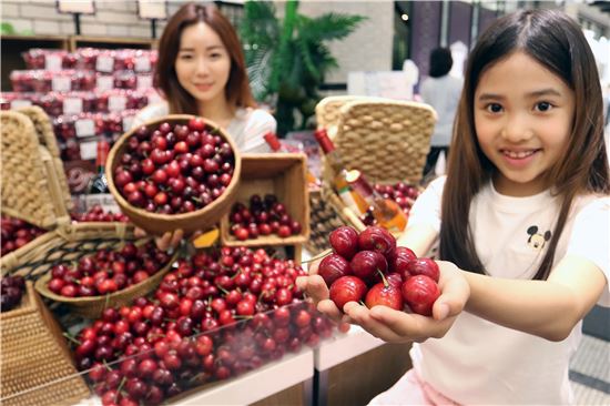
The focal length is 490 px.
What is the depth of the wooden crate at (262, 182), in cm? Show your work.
Opposite edges: (264, 154), (264, 246)
Actual size ≈ 30.8 cm
Size in the image = 246 - 154 = 92 px
Distance = focal length * actual size / size in the image = 490 * 30.8 / 92 = 164.0 cm
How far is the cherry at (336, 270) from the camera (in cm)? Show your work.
Opposite edges: (320, 275), (347, 260)
Actual size ≈ 4.4 cm
Size in the image = sqrt((347 - 320)^2 + (275 - 260)^2) = 31 px
Distance = focal length * actual size / size in the image = 490 * 4.4 / 31 = 69.5 cm
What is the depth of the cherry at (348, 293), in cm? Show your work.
Opposite edges: (331, 300), (364, 282)
Actual size ≈ 4.9 cm
Size in the image = sqrt((364 - 331)^2 + (300 - 282)^2) = 38 px
Distance = focal length * actual size / size in the image = 490 * 4.9 / 38 = 63.2 cm
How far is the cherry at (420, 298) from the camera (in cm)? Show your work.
Opposite edges: (421, 274), (421, 315)
Actual size ≈ 5.1 cm
Size in the image = 315 - 274 = 41 px
Distance = focal length * actual size / size in the image = 490 * 5.1 / 41 = 61.0 cm
